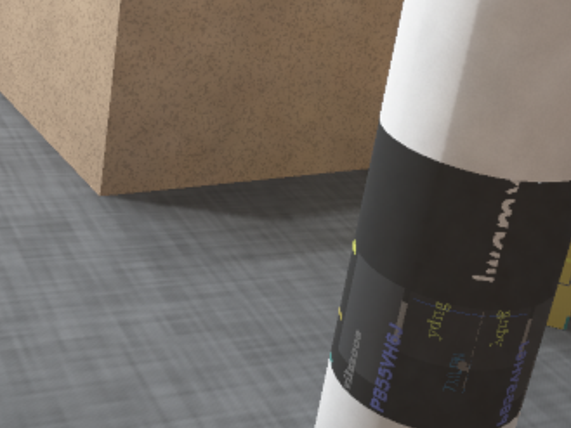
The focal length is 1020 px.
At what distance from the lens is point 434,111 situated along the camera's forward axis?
0.374 metres

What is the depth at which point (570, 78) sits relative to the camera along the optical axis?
1.178 feet

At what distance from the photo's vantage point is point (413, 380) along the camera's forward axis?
413 millimetres

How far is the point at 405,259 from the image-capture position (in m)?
0.399

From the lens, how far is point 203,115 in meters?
0.680

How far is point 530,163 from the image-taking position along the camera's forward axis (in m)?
0.371

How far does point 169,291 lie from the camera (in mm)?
569

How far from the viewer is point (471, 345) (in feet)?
1.324

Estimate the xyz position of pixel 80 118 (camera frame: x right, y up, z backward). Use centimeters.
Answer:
(-13.6, 6.4, -67.8)

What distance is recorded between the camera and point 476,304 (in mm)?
395
